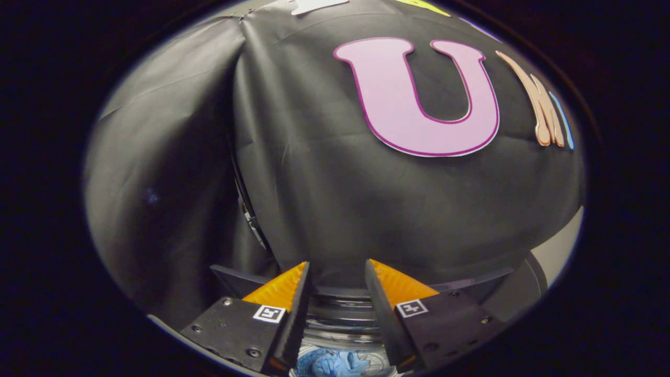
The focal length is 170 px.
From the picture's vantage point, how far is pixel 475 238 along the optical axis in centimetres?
26.9

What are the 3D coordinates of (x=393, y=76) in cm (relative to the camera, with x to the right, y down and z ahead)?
(9.1, -22.1, 20.2)

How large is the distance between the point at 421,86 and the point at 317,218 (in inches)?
13.75

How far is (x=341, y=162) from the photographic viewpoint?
0.292m

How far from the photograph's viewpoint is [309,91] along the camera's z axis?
0.254 metres

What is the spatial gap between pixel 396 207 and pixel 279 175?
237 mm

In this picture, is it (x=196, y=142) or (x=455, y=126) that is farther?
(x=196, y=142)

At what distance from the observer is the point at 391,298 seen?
3.17 inches

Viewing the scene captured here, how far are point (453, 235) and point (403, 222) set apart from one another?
119 mm

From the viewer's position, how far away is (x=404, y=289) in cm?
8.9

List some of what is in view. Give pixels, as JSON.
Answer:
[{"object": "dark cable", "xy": [248, 209]}, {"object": "dark lid", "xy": [233, 280]}, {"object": "blue garment", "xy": [337, 362]}, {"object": "washing machine", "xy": [341, 314]}]

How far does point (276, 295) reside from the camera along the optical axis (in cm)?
8.6

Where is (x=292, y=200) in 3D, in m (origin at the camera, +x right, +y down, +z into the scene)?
(-0.095, 0.013, 0.352)

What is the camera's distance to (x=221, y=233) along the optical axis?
330mm

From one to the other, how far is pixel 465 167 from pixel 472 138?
6.0 cm

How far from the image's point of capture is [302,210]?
35.5 centimetres

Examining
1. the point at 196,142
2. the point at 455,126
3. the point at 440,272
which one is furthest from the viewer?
the point at 440,272

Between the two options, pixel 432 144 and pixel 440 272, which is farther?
pixel 440 272
